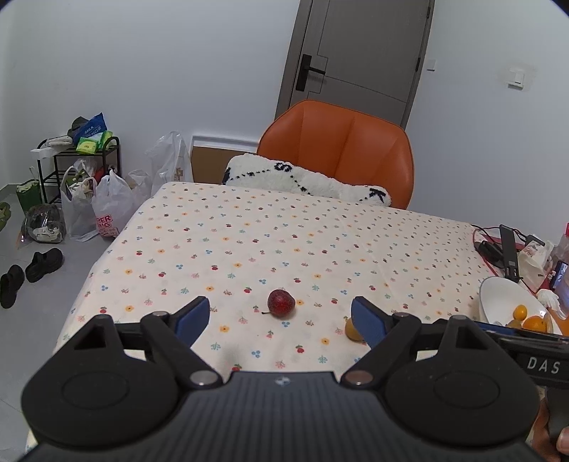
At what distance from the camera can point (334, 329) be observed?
233 millimetres

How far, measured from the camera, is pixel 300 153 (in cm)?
78.8

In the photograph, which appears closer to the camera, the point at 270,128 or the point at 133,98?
the point at 270,128

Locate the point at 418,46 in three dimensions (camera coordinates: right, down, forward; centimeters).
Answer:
(90.8, -127.9, 124.7)

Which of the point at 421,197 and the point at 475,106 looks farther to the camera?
the point at 421,197

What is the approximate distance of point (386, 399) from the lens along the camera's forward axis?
1.89 inches

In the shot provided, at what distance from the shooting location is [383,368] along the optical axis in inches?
2.43

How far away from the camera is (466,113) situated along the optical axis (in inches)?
39.87

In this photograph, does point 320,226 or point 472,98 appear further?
point 472,98

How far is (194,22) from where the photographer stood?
42.91 inches

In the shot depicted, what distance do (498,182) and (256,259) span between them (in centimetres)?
116.3

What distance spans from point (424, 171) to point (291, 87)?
3.076ft

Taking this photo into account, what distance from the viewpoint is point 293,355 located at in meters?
0.202

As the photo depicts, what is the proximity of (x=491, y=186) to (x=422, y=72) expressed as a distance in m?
0.974

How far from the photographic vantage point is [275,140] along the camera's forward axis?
0.751 metres

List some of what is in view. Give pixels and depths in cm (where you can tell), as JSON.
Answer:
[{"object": "dark red fruit", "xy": [281, 302], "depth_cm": 22.6}, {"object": "tan round fruit", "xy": [351, 331]}, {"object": "orange chair", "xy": [341, 153], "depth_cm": 78.4}, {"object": "black stand", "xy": [509, 252], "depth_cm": 38.1}, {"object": "white fluffy cushion", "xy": [306, 178], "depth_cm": 71.6}, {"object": "flower-print tablecloth", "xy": [285, 242], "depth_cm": 33.8}]

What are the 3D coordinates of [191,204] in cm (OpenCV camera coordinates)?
(-13.3, -4.9, 37.1)

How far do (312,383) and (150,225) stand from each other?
31.2cm
